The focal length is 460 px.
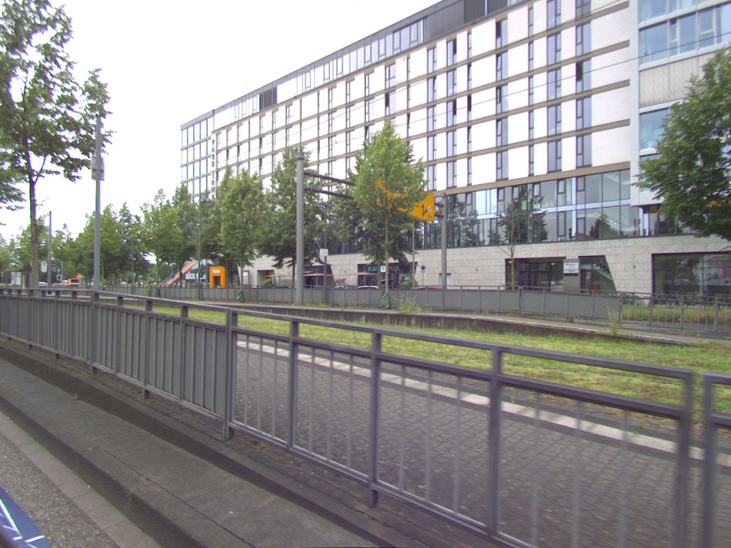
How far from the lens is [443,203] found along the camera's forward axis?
1176 inches

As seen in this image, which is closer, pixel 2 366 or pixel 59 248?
pixel 2 366

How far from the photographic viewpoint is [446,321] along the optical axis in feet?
42.4

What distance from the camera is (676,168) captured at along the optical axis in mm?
20942

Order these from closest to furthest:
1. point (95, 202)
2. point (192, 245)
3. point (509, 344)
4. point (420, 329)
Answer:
point (95, 202)
point (509, 344)
point (420, 329)
point (192, 245)

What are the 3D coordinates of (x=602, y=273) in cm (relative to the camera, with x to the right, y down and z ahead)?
(1847, 0, 3580)

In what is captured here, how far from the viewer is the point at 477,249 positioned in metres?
42.2

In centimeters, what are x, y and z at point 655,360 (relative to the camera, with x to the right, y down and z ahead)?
(480, 139, 760)

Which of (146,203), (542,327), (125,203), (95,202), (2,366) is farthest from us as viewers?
(125,203)

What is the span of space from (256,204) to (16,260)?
51416 mm

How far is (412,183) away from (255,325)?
312 inches

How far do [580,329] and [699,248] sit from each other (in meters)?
27.4

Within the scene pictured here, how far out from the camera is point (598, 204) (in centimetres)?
3576

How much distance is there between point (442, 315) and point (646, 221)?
2713 centimetres

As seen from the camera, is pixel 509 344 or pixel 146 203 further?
pixel 146 203

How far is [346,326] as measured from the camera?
48.4ft

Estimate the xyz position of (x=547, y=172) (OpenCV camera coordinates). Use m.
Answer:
(15.16, -8.20, 38.28)

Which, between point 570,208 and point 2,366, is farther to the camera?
point 570,208

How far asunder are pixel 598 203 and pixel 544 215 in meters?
4.47

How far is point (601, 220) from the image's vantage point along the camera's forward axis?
1409 inches

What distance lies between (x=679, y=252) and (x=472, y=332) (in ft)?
91.0

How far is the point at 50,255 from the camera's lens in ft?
144

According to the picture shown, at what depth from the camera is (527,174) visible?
129 ft
